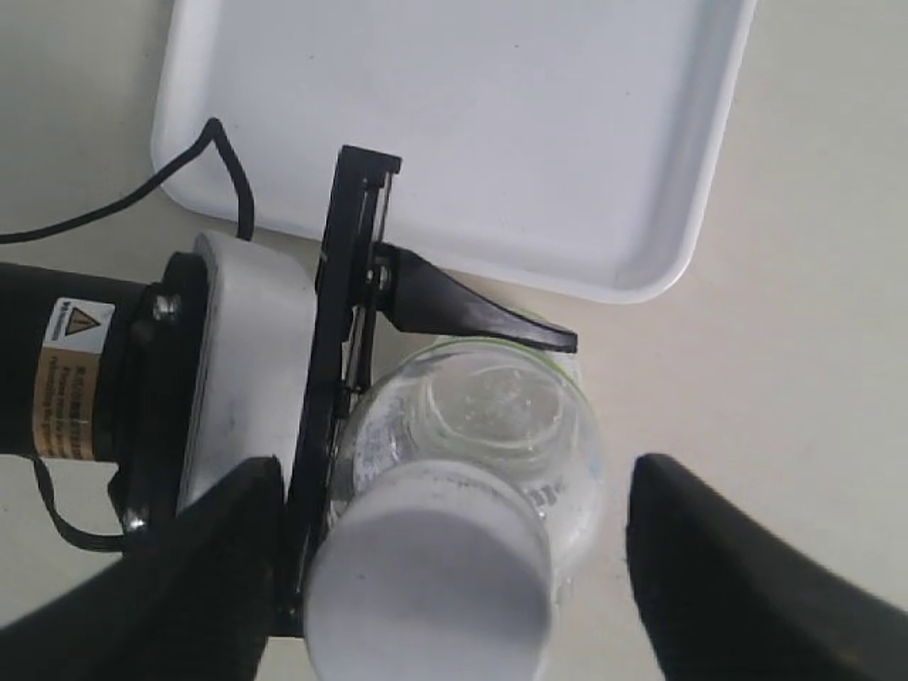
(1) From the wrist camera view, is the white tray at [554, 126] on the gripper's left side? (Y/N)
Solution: N.
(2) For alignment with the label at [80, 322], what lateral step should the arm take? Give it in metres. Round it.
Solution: 0.10 m to the left.
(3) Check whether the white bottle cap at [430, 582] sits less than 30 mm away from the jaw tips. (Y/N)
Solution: Y.
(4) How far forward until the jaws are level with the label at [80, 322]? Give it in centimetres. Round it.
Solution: 8 cm.
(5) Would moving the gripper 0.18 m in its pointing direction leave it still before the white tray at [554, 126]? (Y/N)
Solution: Y.
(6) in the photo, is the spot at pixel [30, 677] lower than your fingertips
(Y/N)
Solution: Y.
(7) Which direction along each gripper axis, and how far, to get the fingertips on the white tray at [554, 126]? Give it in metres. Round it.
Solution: 0.05 m to the right, 0.04 m up and 0.23 m forward.
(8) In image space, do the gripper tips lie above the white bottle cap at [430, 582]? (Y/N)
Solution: Y.
